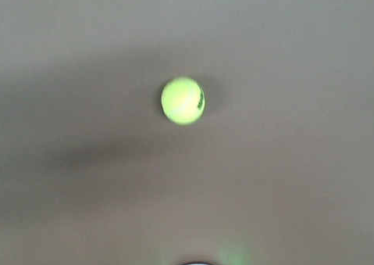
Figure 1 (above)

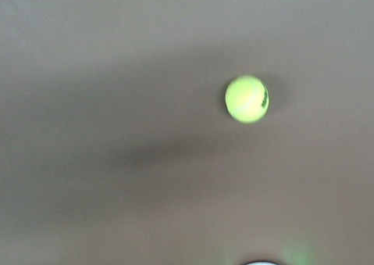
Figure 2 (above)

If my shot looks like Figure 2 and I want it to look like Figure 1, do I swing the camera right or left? Right.
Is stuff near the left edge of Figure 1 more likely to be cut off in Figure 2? No.
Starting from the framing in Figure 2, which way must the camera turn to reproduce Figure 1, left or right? Right.
